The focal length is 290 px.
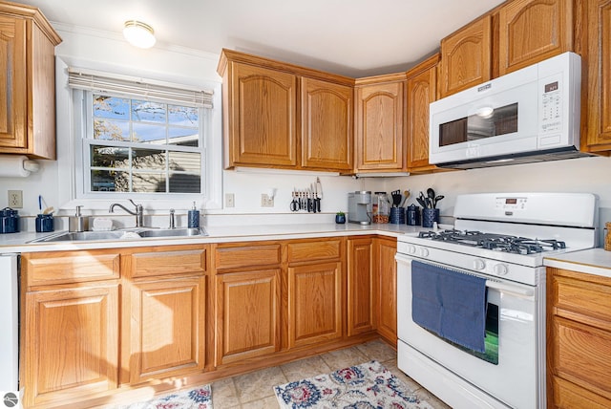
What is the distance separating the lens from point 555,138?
1.41 m

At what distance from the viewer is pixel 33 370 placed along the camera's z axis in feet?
4.86

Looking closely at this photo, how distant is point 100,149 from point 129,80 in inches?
21.9

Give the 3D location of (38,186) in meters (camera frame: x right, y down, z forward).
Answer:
(-1.80, -0.12, 1.94)

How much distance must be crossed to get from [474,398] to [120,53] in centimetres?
314

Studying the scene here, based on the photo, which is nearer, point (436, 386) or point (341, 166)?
point (436, 386)

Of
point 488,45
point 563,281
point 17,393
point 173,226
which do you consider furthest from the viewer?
point 173,226

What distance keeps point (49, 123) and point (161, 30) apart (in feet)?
3.22

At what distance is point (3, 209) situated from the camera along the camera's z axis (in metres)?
1.83

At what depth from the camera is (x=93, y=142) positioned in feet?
6.98

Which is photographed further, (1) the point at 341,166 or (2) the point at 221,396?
(1) the point at 341,166

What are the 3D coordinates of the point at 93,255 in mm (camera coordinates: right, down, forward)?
(-1154, 278, 1566)

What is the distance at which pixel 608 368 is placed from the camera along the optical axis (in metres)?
1.08

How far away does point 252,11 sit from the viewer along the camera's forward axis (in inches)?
72.7

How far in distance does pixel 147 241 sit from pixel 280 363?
1241mm

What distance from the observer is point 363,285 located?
2.30 metres

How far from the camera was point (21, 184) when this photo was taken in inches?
74.8

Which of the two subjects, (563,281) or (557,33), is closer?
(563,281)

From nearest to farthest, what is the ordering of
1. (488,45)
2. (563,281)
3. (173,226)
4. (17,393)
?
(563,281) < (17,393) < (488,45) < (173,226)

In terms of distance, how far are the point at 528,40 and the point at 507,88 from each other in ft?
0.90

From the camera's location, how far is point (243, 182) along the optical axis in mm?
2498

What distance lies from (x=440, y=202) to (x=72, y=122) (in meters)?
2.90

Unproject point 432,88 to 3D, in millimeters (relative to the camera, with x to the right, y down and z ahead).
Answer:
(960, -874, 2172)
